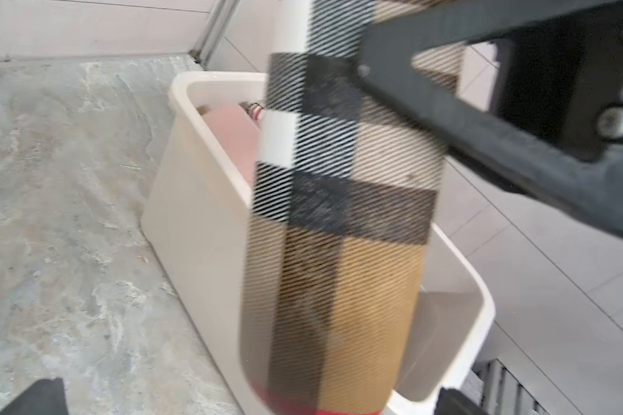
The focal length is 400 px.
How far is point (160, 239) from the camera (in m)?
0.419
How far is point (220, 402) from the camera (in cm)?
36.7
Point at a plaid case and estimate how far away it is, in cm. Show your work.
Location: (348, 169)
Edges: (256, 168), (436, 194)
Span in pixels = sqrt((436 - 256)^2 + (194 - 168)^2) = 182 px
Actual span: about 5.4 cm
Depth = focal length * actual span / span in pixels = 400 * 5.4 / 182 = 11.9 cm
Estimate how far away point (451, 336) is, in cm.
34.6
